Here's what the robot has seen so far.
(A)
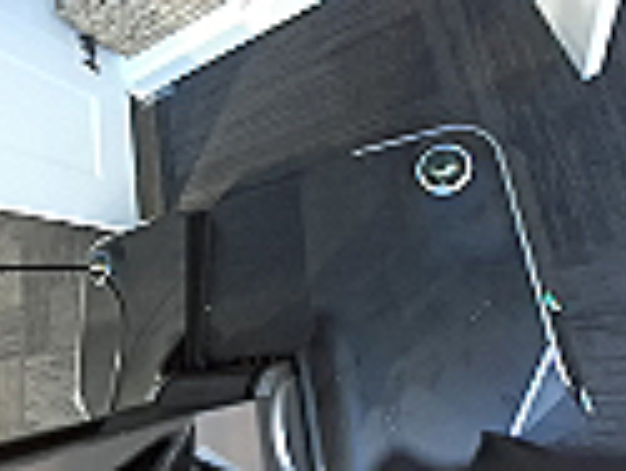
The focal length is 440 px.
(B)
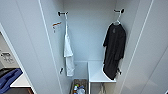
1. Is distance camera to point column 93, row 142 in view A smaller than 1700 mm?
Yes
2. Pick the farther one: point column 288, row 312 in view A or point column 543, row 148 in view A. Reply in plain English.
The farther one is point column 543, row 148 in view A.
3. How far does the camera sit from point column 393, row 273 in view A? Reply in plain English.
About 495 mm from the camera.
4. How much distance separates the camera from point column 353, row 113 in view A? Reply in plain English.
The depth is 859 mm.
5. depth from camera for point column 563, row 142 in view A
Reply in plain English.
Roughly 715 mm from the viewpoint.
